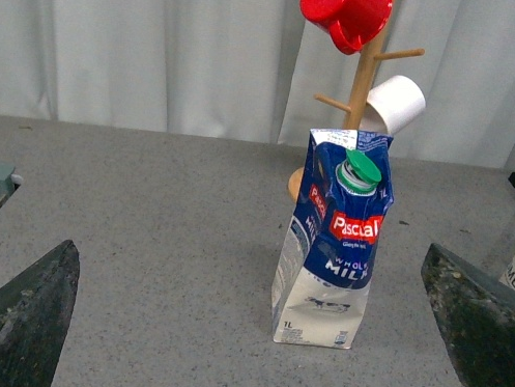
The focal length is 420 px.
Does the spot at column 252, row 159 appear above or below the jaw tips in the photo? above
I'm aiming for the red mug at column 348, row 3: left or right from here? right
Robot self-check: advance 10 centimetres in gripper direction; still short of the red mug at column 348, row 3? yes
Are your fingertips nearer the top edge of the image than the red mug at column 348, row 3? no
